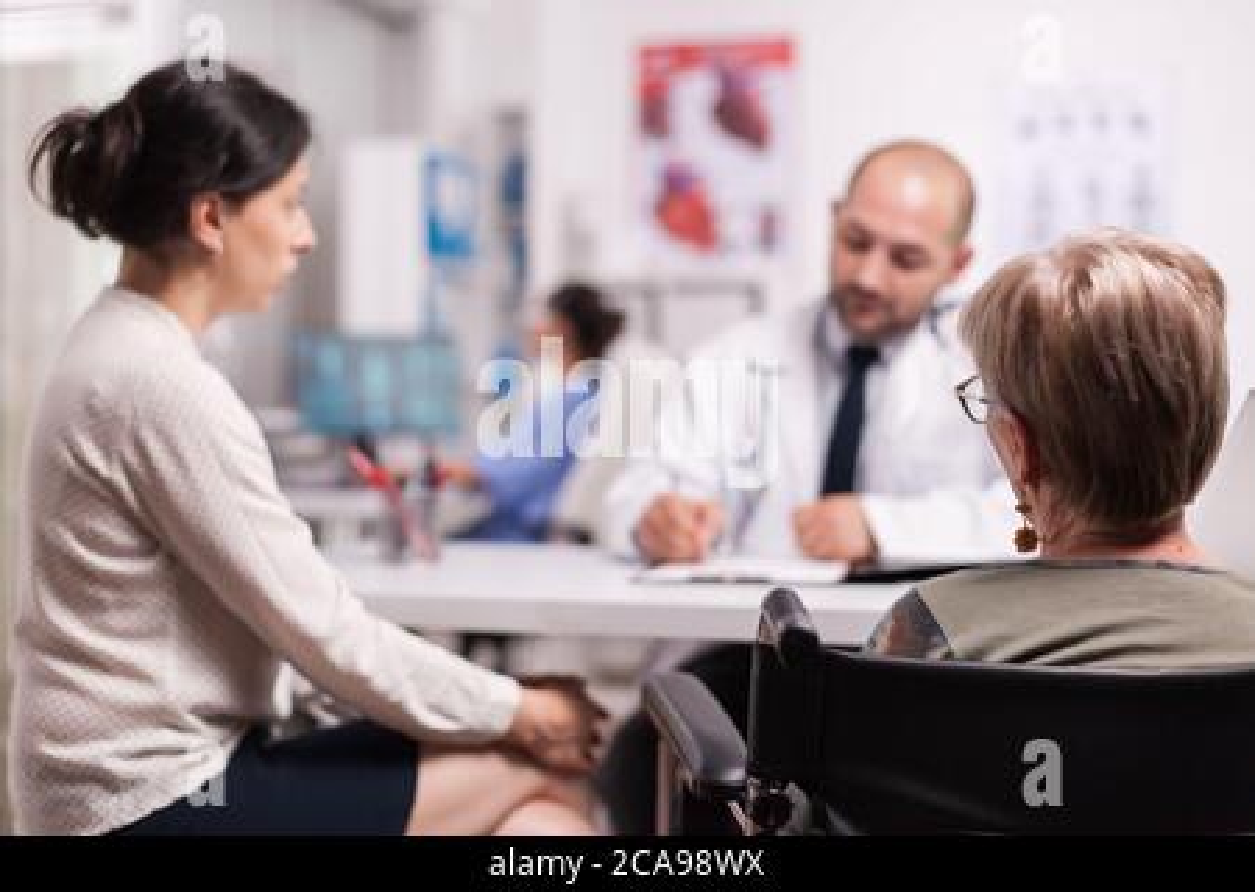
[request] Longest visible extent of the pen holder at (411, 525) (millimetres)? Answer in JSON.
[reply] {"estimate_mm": 102}
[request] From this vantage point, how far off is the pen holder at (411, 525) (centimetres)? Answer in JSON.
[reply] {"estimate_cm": 281.9}
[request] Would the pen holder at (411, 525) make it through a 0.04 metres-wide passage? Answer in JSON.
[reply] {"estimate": false}
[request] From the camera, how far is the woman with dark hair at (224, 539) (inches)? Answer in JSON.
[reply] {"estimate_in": 88.0}
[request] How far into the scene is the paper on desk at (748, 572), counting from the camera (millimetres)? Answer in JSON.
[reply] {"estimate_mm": 2550}
